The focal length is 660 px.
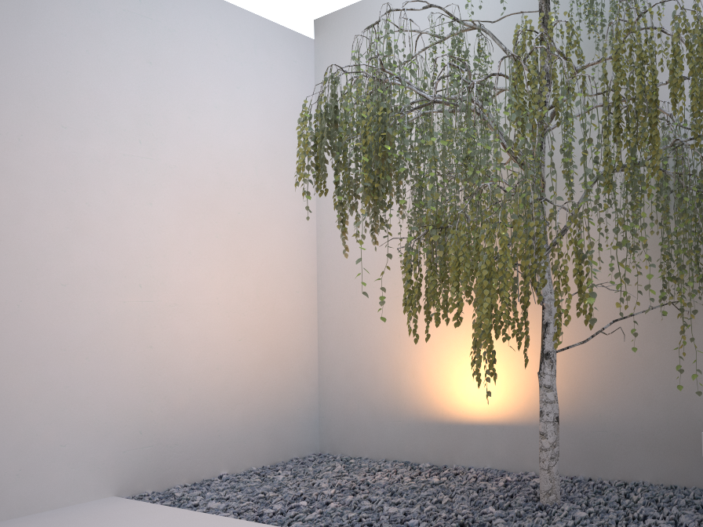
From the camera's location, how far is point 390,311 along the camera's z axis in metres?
4.79

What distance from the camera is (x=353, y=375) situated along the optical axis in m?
5.01

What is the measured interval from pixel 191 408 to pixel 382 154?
2537mm

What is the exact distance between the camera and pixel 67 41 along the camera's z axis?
434cm

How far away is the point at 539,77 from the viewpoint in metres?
2.62

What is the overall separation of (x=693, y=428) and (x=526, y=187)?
5.99ft

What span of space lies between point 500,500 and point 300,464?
6.54ft

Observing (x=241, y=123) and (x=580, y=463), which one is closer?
(x=580, y=463)

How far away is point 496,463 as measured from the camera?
4036mm

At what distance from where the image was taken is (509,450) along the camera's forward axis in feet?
13.0

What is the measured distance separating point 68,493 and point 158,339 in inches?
37.6

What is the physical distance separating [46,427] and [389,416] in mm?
1965

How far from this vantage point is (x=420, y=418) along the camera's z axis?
452 cm

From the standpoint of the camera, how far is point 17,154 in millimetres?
4108

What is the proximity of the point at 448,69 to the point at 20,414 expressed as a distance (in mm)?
2854

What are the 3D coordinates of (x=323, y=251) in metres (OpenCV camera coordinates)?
(-0.20, -0.09, 5.34)

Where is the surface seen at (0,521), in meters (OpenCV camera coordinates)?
(-1.69, 1.32, 3.86)

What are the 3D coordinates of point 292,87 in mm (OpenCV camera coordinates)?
(-441, -1321, 5382)

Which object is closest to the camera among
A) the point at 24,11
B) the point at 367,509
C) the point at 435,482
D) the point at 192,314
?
the point at 367,509

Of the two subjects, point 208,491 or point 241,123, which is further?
point 241,123

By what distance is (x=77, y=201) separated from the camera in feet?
14.0

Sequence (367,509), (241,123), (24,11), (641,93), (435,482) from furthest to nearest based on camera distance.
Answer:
(241,123) > (24,11) > (435,482) > (367,509) > (641,93)

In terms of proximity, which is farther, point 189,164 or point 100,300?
point 189,164
